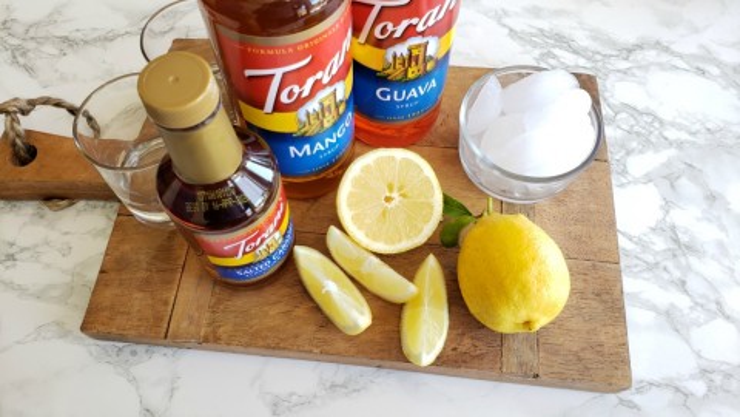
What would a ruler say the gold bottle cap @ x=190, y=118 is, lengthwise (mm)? approximately 59mm
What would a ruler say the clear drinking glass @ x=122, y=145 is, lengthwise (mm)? approximately 89mm
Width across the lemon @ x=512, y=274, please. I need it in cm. approximately 6.5cm
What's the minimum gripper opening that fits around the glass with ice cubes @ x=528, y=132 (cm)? approximately 7.8cm
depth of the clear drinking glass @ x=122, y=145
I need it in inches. approximately 24.6in
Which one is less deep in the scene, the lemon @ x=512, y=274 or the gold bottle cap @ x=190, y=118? the gold bottle cap
